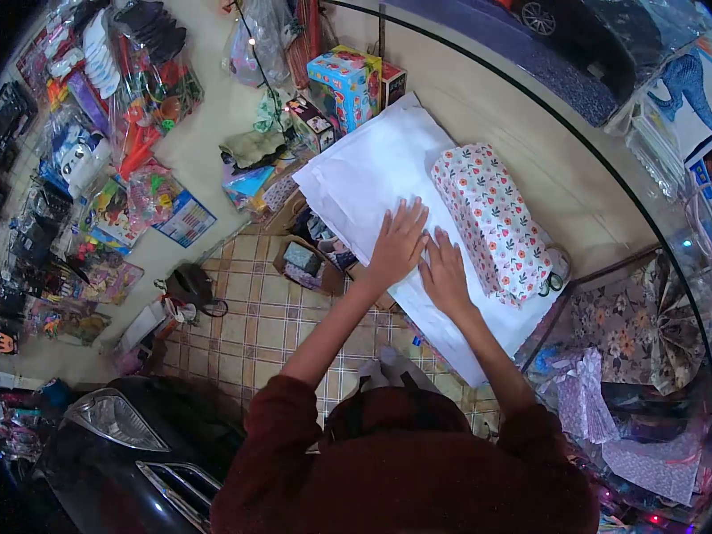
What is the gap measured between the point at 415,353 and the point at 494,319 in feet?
3.370

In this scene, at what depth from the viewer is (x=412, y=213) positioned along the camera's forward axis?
18.82 inches

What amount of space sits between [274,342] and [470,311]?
127.5cm

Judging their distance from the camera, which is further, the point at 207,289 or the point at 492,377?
the point at 207,289

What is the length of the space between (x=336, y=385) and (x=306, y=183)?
1.166 meters

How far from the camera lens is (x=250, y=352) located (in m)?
1.450

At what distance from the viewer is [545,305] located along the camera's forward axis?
449 mm

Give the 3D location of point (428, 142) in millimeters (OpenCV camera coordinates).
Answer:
(150, -264, 523)

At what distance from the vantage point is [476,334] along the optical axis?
0.402 meters

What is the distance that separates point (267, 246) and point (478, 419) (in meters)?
1.610

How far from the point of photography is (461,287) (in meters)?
0.437

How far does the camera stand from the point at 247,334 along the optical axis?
1.460 metres

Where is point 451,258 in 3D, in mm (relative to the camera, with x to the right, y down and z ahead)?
(166, -16, 459)

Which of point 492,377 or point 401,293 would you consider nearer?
point 492,377

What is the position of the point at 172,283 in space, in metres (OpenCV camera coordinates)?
(-1.091, 0.100, 1.357)

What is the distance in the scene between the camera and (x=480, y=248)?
0.428 meters

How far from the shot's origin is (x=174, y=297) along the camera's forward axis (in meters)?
1.377

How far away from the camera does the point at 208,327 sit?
4.805 feet

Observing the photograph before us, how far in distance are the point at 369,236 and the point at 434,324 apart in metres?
0.197

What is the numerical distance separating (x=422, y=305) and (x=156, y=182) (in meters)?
1.128
